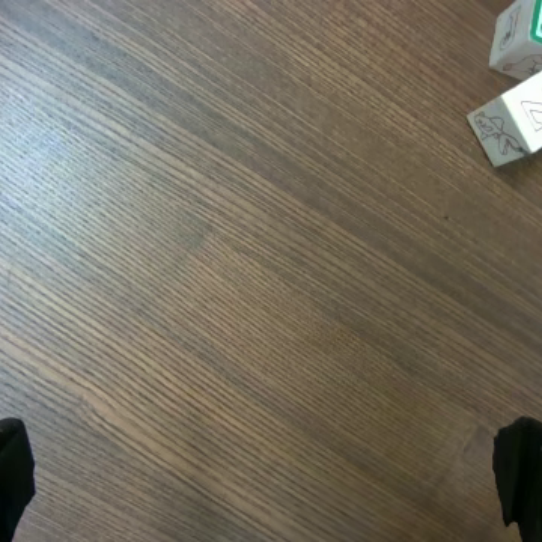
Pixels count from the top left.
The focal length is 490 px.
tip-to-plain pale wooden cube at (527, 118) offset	118 mm right, 37 mm up, 162 mm forward
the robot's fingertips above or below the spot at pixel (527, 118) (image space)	below
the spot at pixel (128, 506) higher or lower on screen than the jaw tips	lower
